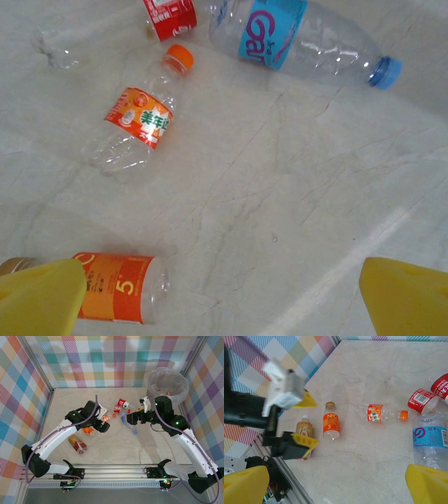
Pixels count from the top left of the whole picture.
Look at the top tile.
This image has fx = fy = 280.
What is the length of the orange-capped bottle at pixel (x=140, y=119) at its widest or tallest, whichever is longer? Around 157 millimeters.
How far should the jaws open to grab the orange-capped bottle at pixel (x=140, y=119)? Around 52 millimeters.
Which one is less deep in the scene, the red-label bottle at pixel (x=168, y=16) or the orange NFC bottle at pixel (x=116, y=288)? The orange NFC bottle.
Measure how far the orange NFC bottle at pixel (x=116, y=288) and the red-label bottle at pixel (x=168, y=16) are from each other. Around 261 millimeters.
How much distance separates the camera from the blue-label bottle at pixel (x=294, y=38)? Around 254 millimeters.
